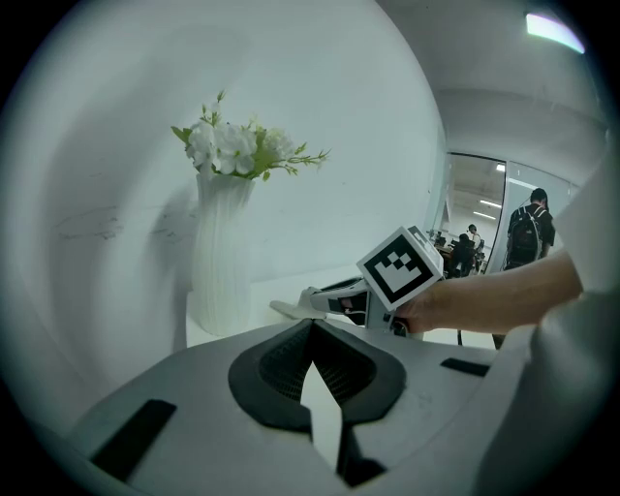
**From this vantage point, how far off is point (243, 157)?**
127 mm

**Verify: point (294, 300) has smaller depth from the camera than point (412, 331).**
no

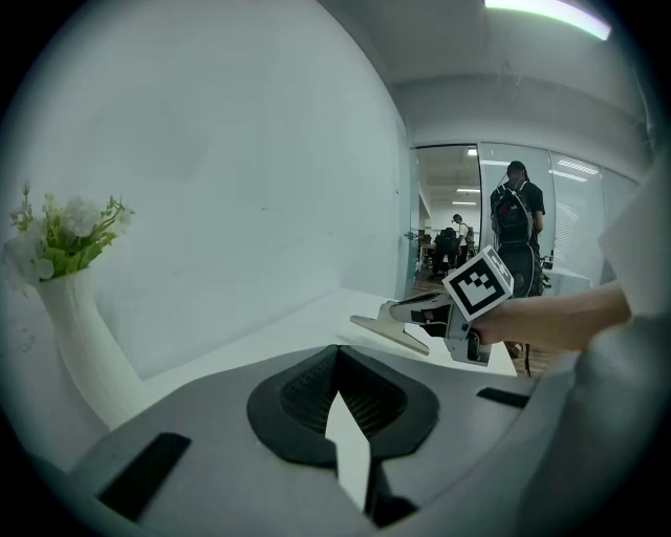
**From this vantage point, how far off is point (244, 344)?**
320 mm

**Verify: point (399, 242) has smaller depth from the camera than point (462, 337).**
no

